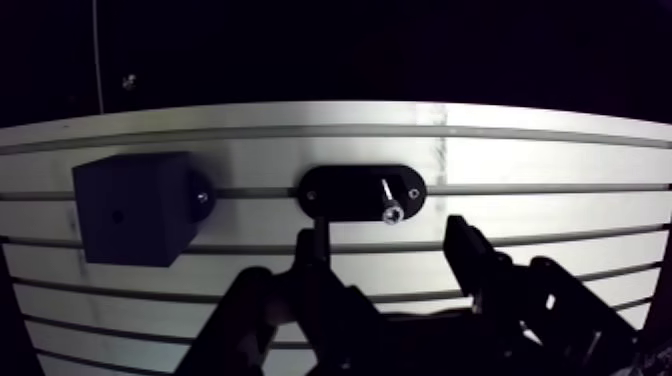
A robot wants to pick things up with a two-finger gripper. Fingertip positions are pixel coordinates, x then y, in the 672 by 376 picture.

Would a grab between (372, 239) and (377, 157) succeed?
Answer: Yes

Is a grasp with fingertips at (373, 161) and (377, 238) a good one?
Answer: Yes

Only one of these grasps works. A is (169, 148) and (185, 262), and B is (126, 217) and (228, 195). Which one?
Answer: A

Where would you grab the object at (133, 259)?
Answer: [[148, 149], [179, 261]]

